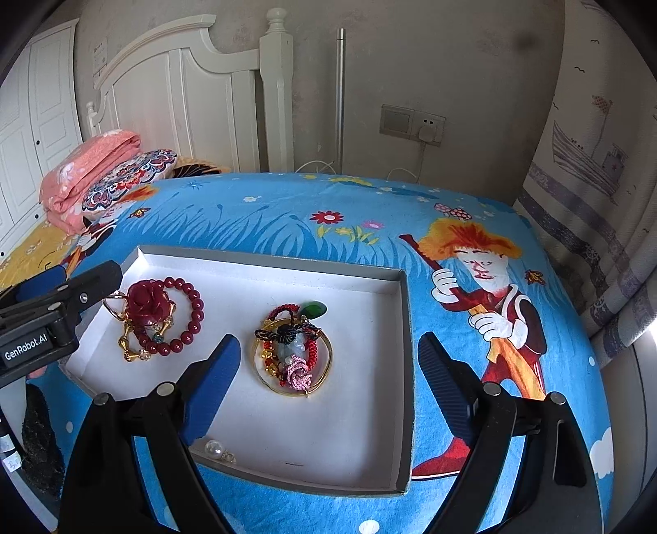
Q: How far off is pixel column 178, row 334 from whoever took this picture? Answer in millimeters. No need to be exact. Write numbers in words.
A: One hundred eighty-nine millimetres
Q: How far off is pixel column 518, row 223 from whoever took this picture? Answer in millimeters. No need to be exact. Write numbers in words.
A: Three hundred fifty-one millimetres
Q: How far off is pixel column 439, row 388 from whoever took this picture? Answer in millimeters. No need to be exact. Write numbers in words.
A: Eighty-three millimetres
Q: How far off is pixel column 254, row 192 from whoever took this picture? Answer in millimeters. No need to be exact. Write numbers in words.
A: Three hundred seventy-six millimetres
Q: How far off is pixel column 235, row 296 from whoever took this picture? Answer in millimeters. No need to be exact. Write numbers in words.
A: Two hundred twenty millimetres
Q: How far off is pixel column 365, row 77 from whoever took this picture? Answer in millimeters. No need to be exact. Write numbers in words.
A: Five hundred thirty-two millimetres
